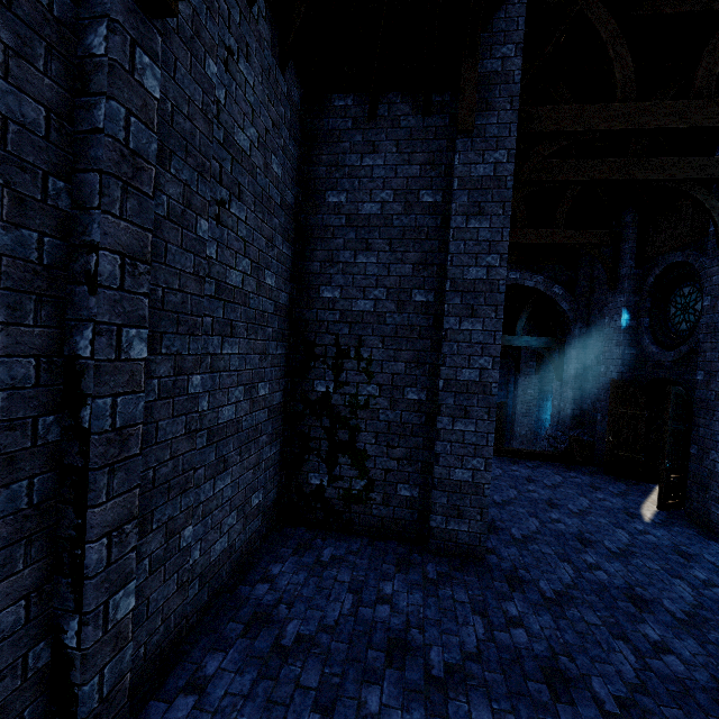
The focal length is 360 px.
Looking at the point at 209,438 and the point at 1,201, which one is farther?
the point at 209,438

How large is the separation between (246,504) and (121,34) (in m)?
4.74

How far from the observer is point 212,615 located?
394 centimetres

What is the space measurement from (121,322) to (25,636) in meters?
2.07

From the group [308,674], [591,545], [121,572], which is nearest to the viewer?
[121,572]

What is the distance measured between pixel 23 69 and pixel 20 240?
965 mm

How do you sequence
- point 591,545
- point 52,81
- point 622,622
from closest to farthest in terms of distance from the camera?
1. point 52,81
2. point 622,622
3. point 591,545

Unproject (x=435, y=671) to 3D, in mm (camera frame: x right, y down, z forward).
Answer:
(721, 2964, 3418)

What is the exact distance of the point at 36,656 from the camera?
2350 mm

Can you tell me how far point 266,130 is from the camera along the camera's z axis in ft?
15.2

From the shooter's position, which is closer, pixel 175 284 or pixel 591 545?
pixel 175 284

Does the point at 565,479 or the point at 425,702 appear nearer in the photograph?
the point at 425,702

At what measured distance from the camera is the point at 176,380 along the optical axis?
127 inches

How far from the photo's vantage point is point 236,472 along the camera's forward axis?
4.45 metres

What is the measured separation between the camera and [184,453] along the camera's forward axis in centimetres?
341

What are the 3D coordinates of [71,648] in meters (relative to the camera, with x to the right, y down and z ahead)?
(-1.94, 1.95, 2.42)

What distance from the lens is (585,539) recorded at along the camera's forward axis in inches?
243

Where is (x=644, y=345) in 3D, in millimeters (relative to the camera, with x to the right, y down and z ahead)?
(7532, -371, 9508)

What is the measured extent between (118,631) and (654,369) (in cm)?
1156

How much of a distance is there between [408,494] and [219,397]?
134 inches

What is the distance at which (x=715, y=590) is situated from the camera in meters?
4.97

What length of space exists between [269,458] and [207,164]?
392cm

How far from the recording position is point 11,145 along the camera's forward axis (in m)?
2.02
